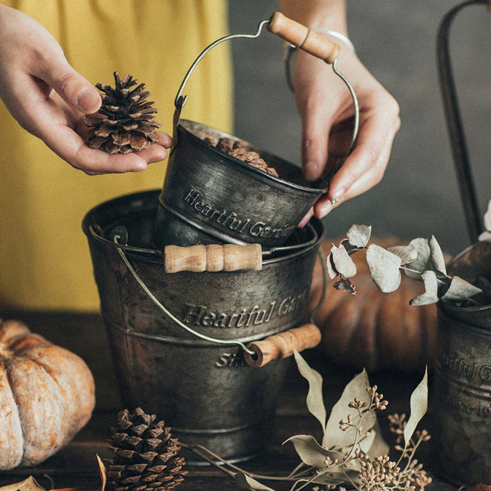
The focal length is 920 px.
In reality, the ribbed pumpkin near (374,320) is 5.0 in wide.
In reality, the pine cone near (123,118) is 2.1 in wide.
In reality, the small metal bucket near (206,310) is 7.3 in wide.
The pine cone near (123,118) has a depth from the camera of 25.0 in.
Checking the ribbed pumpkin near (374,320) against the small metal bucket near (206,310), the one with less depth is the small metal bucket.
